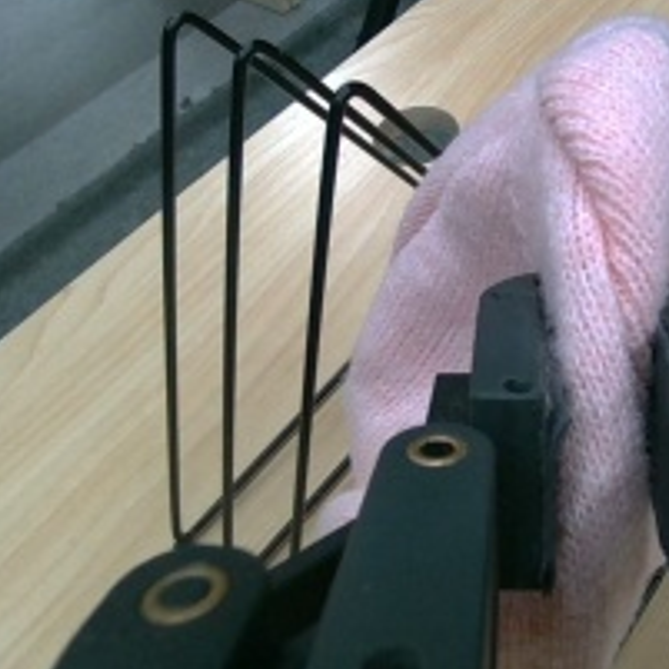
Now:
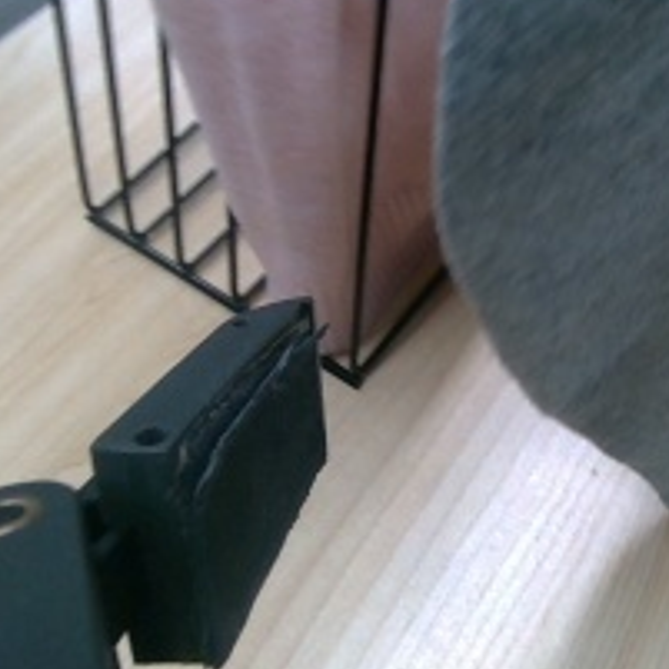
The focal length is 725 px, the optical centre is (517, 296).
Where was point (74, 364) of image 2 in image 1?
out of view
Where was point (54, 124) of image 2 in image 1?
[139, 398]
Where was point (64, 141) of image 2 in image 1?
[150, 423]
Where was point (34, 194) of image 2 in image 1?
[115, 500]
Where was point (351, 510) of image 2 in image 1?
out of view
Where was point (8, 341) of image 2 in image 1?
out of view
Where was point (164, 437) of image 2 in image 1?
on the gripper
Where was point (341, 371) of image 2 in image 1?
out of view
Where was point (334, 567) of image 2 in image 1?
out of view
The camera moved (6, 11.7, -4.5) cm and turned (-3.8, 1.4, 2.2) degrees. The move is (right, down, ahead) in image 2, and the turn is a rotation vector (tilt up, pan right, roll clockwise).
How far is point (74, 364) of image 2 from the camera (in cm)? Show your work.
Same point in image 1: out of view, so can't triangulate
Depth ≈ 28.5 cm
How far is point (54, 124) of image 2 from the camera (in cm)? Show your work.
Same point in image 1: (139, 398)
Lens distortion: small
With the camera's turn undone = (139, 398) rotated by (3.8, -1.4, -2.2) degrees = (123, 365)
Shift in y = 365 − 124 = 241 px
Pixels from centre = 365 − 296 = 69 px
Depth = (focal length × move down − pixels from centre × move ahead) ÷ shift = (725 × 11.7 − 69 × (-4.5)) ÷ 241 = (8482.5 − (-310.5)) ÷ 241 = 8793 ÷ 241 = 36.5 cm
